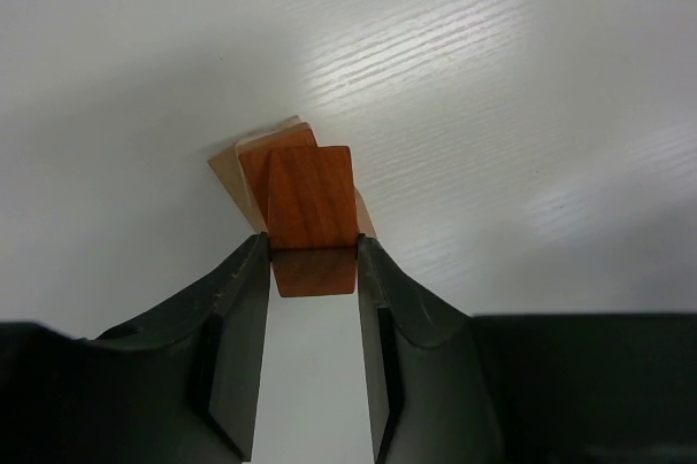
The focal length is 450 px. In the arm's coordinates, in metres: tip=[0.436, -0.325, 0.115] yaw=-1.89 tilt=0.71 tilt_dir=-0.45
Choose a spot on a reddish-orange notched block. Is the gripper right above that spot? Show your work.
Reddish-orange notched block: pixel (312, 211)
Where the gripper would land: (312, 245)
Offset right in the picture ≈ 0.000 m
Offset up in the picture ≈ 0.010 m
Picture right, in the arm's axes = (cos(yaw), sin(yaw)) = (cos(-1.89), sin(-1.89)) = (-0.314, -0.949)
Picture up, in the arm's axes = (-sin(yaw), cos(yaw)) = (0.949, -0.314)
Move = offset right · picture right + offset up · picture up = 0.000 · (-0.314, -0.949) + 0.010 · (0.949, -0.314) = (0.009, -0.003) m
New position = tip + move = (0.436, -0.325) + (0.009, -0.003) = (0.445, -0.328) m
Length of the move = √(0.009² + (-0.003)²) = 0.009 m
Lined up (within 0.02 m)? 0.009 < 0.02, so yes
